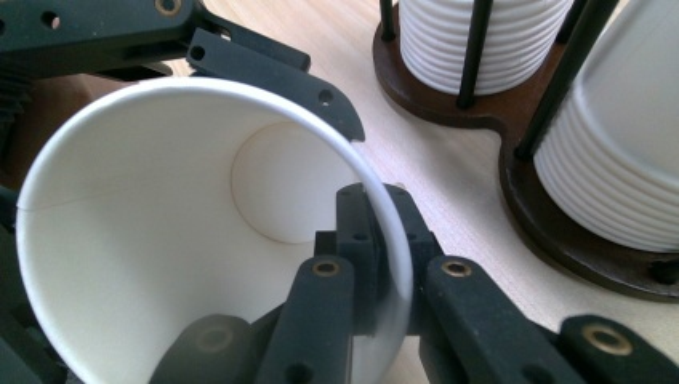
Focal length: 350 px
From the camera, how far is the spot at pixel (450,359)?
~6.2 centimetres
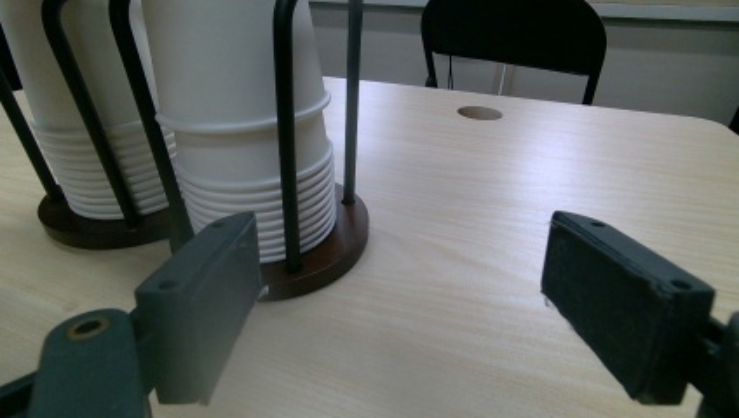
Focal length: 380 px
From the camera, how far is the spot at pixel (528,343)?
~16.1 centimetres
